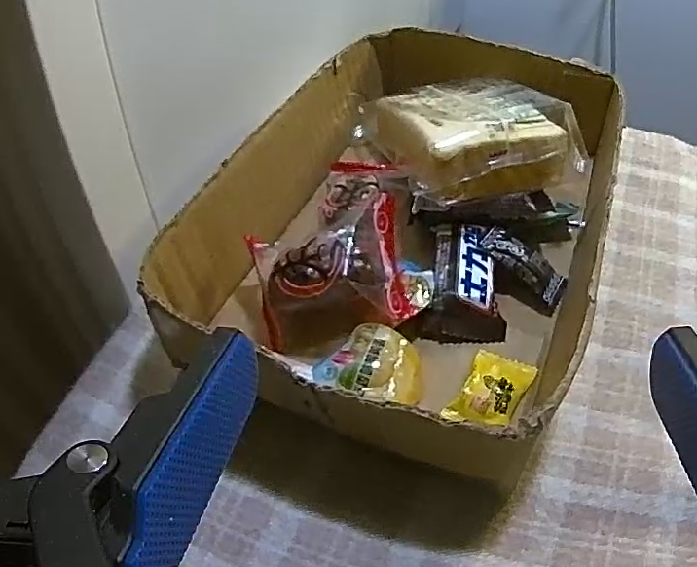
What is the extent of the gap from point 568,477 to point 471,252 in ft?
0.386

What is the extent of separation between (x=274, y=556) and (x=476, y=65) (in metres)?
0.312

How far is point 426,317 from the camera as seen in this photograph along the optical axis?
0.274m

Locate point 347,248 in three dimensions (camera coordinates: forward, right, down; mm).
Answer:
(252, -1, -14)

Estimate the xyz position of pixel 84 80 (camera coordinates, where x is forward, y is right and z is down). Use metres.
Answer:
(0.226, -0.115, -0.079)

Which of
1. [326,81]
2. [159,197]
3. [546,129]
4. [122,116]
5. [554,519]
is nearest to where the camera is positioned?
[554,519]

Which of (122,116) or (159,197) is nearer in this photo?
(122,116)

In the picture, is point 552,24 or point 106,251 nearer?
point 106,251

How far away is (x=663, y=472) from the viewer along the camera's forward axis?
223 mm

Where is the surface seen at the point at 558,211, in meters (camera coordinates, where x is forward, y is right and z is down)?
(0.308, 0.113, -0.037)

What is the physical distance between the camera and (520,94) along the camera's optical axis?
31.8 centimetres

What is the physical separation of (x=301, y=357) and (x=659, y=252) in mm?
207

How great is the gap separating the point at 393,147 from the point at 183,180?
122 millimetres

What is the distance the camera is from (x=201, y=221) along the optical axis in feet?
0.880

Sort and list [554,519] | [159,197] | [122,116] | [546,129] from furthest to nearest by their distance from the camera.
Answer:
[159,197] → [546,129] → [122,116] → [554,519]

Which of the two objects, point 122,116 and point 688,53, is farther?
point 688,53

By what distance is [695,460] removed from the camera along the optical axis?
8.5 centimetres

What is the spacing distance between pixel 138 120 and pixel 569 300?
224mm

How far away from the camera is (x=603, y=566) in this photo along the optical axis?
0.202 meters

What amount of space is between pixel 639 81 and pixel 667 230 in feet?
1.681

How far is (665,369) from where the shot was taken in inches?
3.96

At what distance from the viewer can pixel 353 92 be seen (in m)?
0.371

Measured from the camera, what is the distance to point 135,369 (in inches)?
10.98
